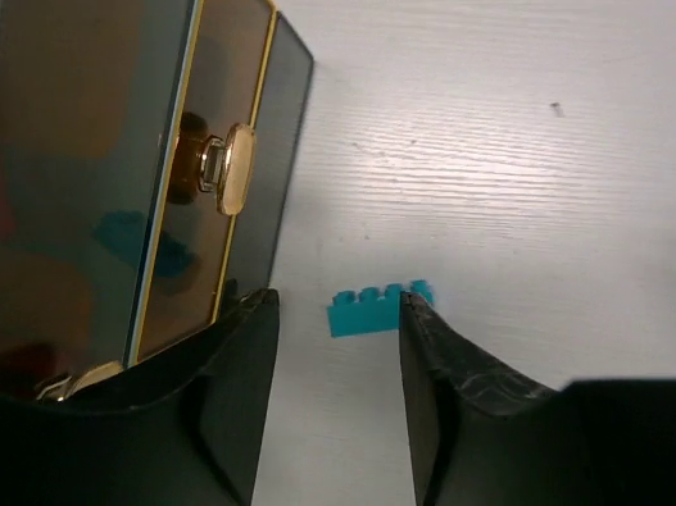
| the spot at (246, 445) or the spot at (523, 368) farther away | spot at (523, 368) |
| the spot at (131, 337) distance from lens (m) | 0.183 |
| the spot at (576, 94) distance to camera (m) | 0.297 |
